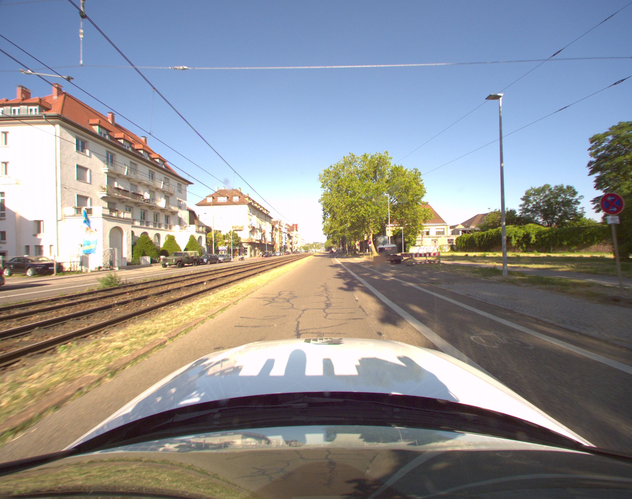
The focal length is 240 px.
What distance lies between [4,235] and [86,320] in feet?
113

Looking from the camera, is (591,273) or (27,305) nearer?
(27,305)

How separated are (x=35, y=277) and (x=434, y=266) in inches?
1205

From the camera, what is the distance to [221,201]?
6828cm

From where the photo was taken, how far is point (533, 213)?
4655cm

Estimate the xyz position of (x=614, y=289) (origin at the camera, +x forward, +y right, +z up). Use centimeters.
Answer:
(764, 951, -133)

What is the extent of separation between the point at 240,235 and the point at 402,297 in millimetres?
66247

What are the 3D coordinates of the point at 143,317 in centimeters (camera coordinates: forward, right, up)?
(583, -438, -168)

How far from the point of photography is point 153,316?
5.48 metres

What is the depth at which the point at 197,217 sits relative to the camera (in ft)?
259

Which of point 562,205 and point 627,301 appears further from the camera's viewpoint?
point 562,205

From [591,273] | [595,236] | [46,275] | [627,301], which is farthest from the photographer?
[595,236]

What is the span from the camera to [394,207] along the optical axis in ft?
130

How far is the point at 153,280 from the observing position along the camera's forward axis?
13.9 metres

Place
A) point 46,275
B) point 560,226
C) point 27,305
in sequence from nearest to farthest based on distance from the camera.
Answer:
point 27,305 → point 46,275 → point 560,226

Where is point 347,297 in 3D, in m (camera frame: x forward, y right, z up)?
(7.68, 0.88, -1.58)

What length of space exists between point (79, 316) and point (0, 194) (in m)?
34.9

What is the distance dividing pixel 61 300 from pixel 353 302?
10236mm

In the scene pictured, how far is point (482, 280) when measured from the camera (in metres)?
10.7

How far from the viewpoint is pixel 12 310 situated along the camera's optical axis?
6982mm

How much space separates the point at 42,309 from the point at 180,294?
3417 mm

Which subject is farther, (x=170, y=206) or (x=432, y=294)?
(x=170, y=206)

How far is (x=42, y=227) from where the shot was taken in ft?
89.2
